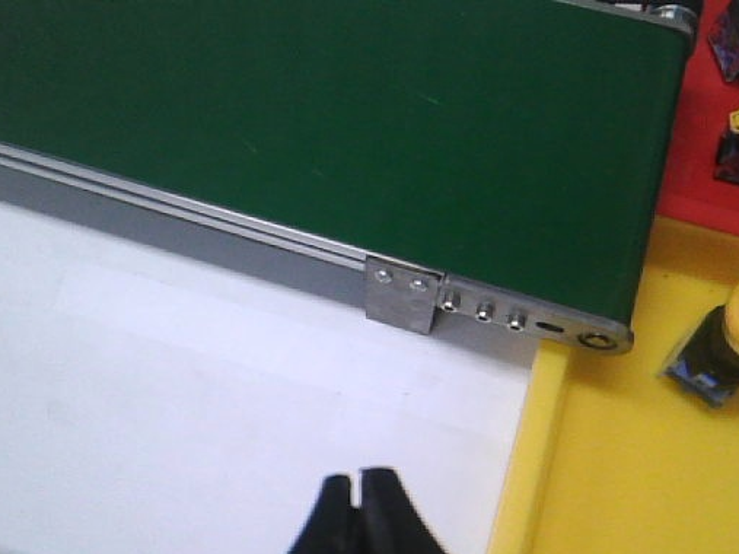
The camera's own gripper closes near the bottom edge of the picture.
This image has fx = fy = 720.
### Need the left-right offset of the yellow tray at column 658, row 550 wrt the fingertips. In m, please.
0.132 to the right

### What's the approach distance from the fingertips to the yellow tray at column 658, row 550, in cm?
17.2

